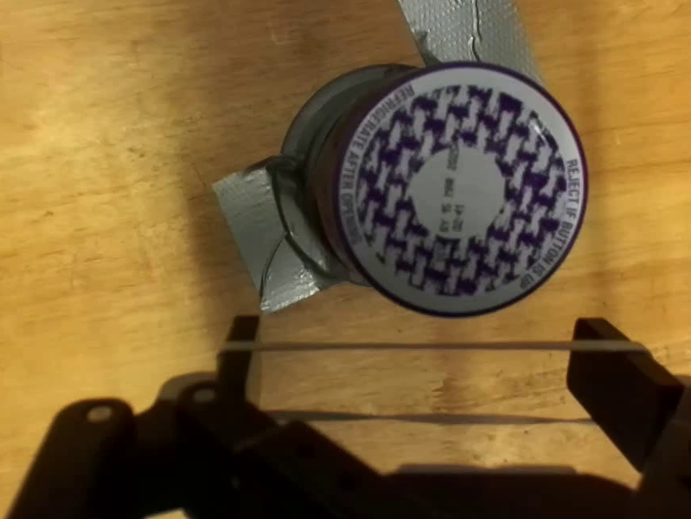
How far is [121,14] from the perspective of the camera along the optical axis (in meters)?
0.26

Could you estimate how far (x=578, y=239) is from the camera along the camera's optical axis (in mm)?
297

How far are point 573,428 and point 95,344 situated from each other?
25.0cm

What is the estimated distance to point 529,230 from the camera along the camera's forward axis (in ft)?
0.51

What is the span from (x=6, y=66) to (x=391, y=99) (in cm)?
21.3

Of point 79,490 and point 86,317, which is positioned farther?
point 86,317

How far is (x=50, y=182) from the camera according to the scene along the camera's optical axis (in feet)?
0.90

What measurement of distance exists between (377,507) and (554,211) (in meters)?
0.10

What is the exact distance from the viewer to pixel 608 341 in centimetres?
14.6

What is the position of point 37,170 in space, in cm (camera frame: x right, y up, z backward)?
(-14.8, 4.3, -27.3)

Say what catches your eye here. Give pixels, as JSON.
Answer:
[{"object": "rubber band", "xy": [432, 346]}]

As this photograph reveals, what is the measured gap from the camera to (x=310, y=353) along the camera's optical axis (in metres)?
0.30

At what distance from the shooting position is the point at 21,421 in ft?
0.96

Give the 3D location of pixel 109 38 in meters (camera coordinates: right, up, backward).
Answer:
(-0.110, 0.103, -0.266)

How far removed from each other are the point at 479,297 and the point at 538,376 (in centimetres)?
17.0

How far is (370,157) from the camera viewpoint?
0.488ft

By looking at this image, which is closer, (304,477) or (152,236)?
(304,477)

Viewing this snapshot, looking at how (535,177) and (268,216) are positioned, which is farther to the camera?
(268,216)
